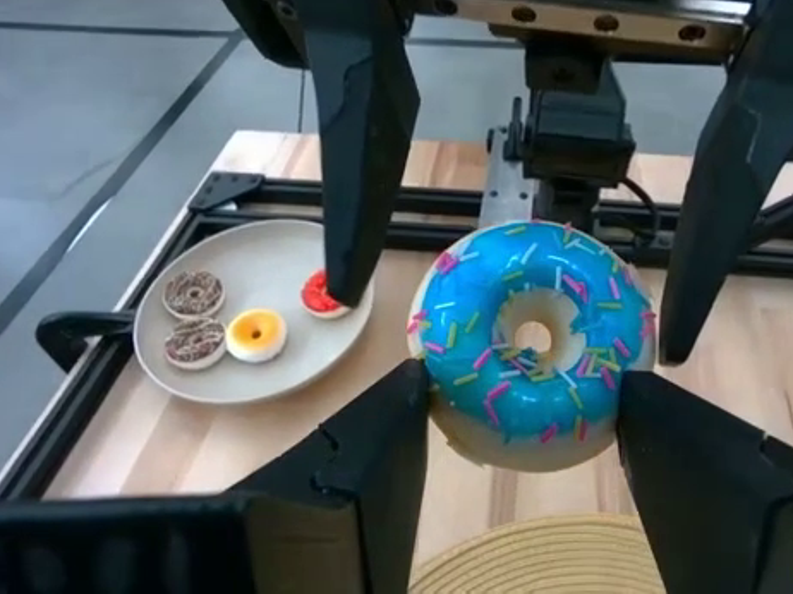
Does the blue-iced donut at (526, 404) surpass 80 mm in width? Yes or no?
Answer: no
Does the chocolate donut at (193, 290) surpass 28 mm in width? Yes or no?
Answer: yes
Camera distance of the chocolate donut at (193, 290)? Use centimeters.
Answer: 48.5 cm
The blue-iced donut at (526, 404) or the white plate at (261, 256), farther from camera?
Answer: the white plate
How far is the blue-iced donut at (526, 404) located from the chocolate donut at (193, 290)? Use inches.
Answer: 18.3 in
